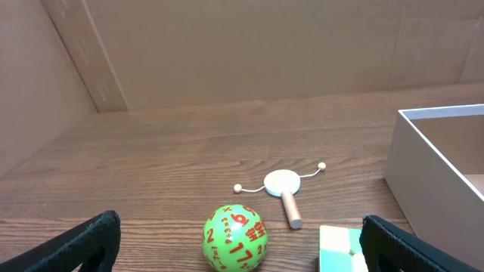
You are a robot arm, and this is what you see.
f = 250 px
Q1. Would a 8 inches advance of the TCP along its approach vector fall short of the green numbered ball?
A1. No.

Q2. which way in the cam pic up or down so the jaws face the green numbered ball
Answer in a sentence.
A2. To point right at the green numbered ball, the image-frame shift for the gripper is down.

